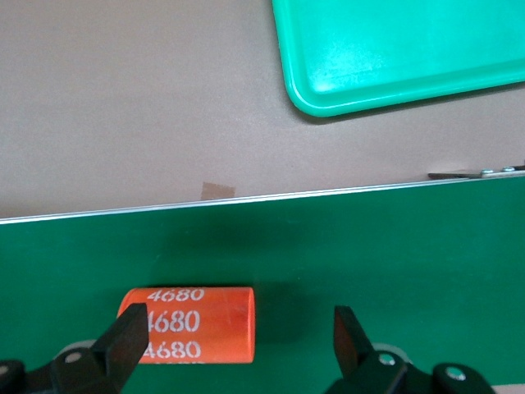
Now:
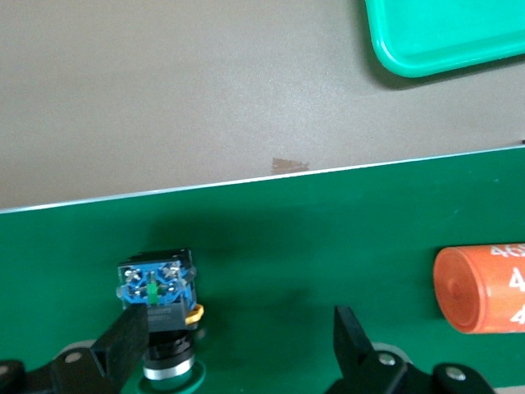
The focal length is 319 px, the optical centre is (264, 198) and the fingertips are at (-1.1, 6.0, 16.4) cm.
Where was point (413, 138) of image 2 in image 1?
[329, 168]
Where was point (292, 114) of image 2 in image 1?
[220, 143]
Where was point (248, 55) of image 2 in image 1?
[182, 90]
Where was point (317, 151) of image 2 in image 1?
[243, 177]
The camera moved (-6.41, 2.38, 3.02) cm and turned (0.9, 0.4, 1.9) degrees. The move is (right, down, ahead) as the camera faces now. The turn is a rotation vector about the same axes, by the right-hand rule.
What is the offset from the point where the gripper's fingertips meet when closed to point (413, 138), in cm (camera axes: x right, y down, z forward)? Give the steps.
Match in image 1: (329, 168)
Lens distortion: small
Without the rotation = (329, 168) rotated by (-0.9, -0.4, -1.9) degrees = (326, 171)
Disparity in x = 326 - 413 = -87 px
Pixels from centre = 326 - 264 = 62 px
Depth = (focal length * move right - pixels from centre * move ahead) / disparity = (319 * (-6.41) - 62 * 3.02) / (-87) = (-2044.79 - 187.24) / (-87) = -2232.03 / (-87) = 25.7 cm
Right of the camera = (x - centre x) * depth / focal length = (413 - 264) * 25.7 / 319 = 12.0 cm
Down from the camera = (y - centre y) * depth / focal length = (138 - 198) * 25.7 / 319 = -4.8 cm
From the fingertips = (right, down, depth) - fingertips = (12.0, -4.8, 25.7) - (-1.1, 6.0, 16.4) = (13.1, -10.8, 9.3) cm
Is that point where the fingertips would close? no
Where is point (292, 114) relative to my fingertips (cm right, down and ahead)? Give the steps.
Match in image 1: (220, 143)
Lens distortion: small
Without the rotation = (220, 143) rotated by (-0.9, -0.4, -1.9) degrees = (216, 150)
Disparity in x = 216 - 292 = -76 px
Pixels from centre = 216 - 264 = -48 px
Depth = (focal length * move right - pixels from centre * move ahead) / disparity = (319 * (-6.41) - (-48) * 3.02) / (-76) = (-2044.79 - (-144.96)) / (-76) = -1899.83 / (-76) = 25.0 cm
Right of the camera = (x - centre x) * depth / focal length = (292 - 264) * 25.0 / 319 = 2.2 cm
Down from the camera = (y - centre y) * depth / focal length = (114 - 198) * 25.0 / 319 = -6.6 cm
From the fingertips = (right, down, depth) - fingertips = (2.2, -6.6, 25.0) - (-1.1, 6.0, 16.4) = (3.3, -12.6, 8.6) cm
Is that point where the fingertips would close? no
